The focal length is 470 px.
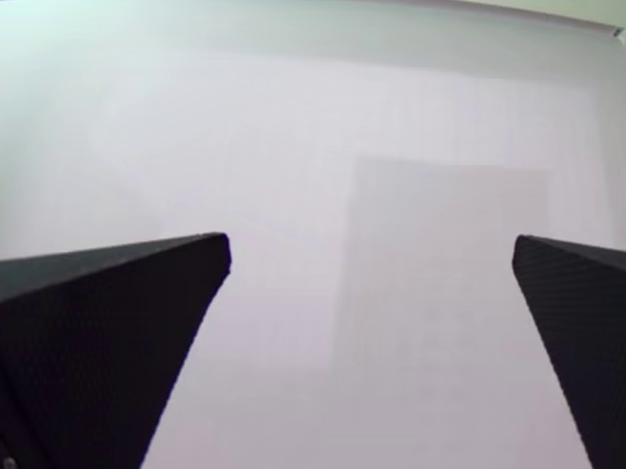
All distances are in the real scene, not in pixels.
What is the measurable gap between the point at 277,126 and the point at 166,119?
0.24 metres

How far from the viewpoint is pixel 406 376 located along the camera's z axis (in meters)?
0.71

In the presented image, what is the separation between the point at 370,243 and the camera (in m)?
0.78

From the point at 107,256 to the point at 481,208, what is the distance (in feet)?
2.54

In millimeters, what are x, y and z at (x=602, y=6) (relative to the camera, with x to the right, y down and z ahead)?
(686, -517, 852)

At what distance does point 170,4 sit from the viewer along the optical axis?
99.6 centimetres

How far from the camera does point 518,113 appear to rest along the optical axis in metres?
0.82

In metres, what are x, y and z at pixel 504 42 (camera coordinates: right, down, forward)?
(0.406, -0.399, 0.870)

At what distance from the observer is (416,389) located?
70.1cm

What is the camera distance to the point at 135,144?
34.90 inches

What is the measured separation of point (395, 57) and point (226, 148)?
1.269 feet

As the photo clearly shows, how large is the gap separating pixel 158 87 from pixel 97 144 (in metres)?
0.18

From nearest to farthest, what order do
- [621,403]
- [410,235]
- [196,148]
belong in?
[621,403] → [410,235] → [196,148]

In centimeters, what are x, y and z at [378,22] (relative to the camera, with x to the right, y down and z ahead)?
(13.5, -45.2, 91.6)

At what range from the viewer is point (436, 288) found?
0.75 metres

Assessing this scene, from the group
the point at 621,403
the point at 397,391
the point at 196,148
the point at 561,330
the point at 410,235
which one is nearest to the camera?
the point at 621,403

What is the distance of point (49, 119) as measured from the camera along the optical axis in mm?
931

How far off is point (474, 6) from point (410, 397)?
816mm

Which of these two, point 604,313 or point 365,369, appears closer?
point 604,313

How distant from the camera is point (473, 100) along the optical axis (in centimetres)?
83.6

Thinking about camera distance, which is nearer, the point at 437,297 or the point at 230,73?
the point at 437,297

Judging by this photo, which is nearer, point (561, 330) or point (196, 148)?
point (561, 330)

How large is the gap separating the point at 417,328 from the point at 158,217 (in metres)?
0.49
